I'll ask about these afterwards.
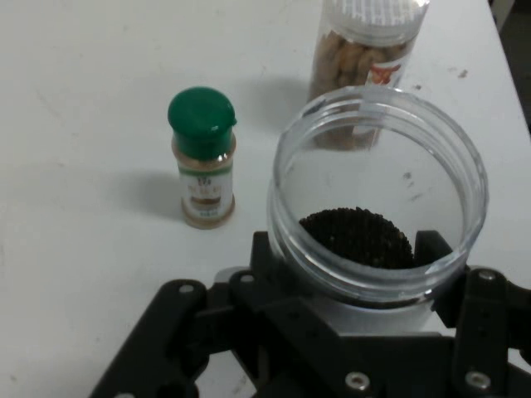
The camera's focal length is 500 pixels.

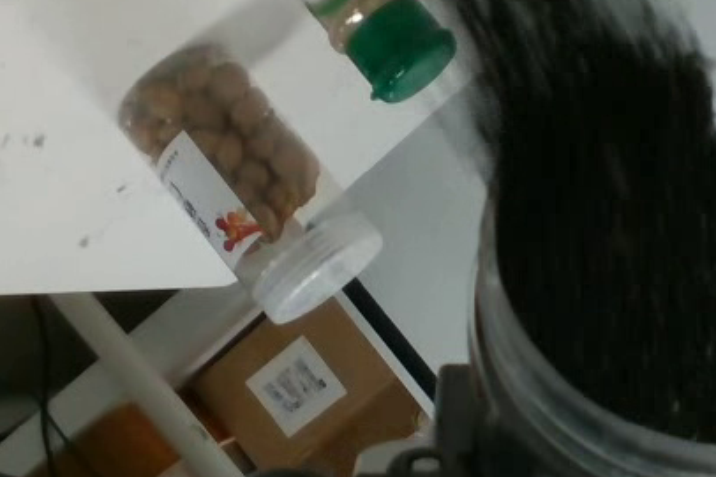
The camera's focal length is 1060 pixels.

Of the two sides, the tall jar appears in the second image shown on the left.
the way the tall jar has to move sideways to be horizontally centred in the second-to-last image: left.
